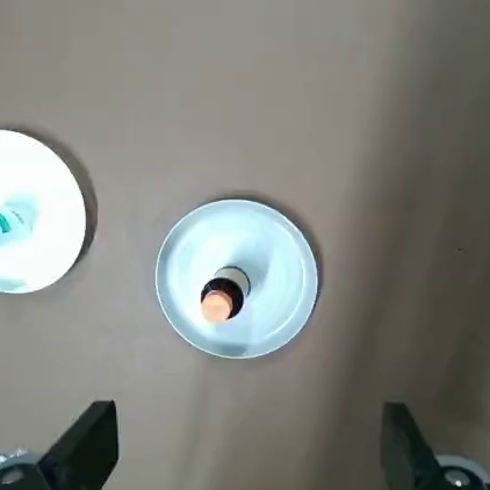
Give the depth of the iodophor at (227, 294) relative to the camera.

438 millimetres

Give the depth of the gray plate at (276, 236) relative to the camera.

511 millimetres

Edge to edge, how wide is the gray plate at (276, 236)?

186 millimetres

